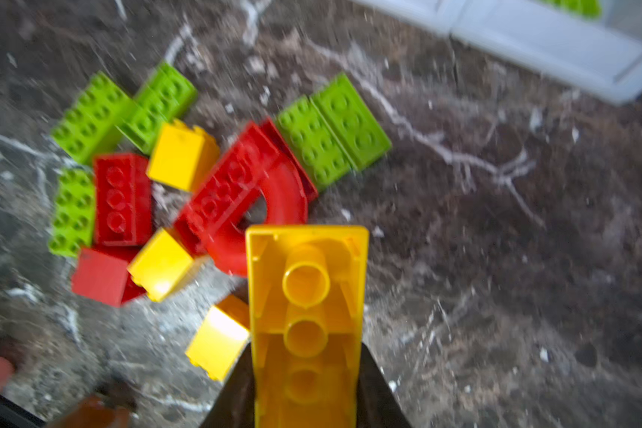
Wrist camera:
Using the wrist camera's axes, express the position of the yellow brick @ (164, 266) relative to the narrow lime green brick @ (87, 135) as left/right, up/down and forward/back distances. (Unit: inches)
2.7 inches to the right, then 3.6 inches down, then 0.6 inches back
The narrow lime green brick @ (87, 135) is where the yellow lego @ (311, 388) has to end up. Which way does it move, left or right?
left
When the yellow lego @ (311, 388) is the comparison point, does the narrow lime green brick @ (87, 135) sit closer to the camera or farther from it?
farther
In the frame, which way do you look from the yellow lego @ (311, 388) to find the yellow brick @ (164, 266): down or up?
up
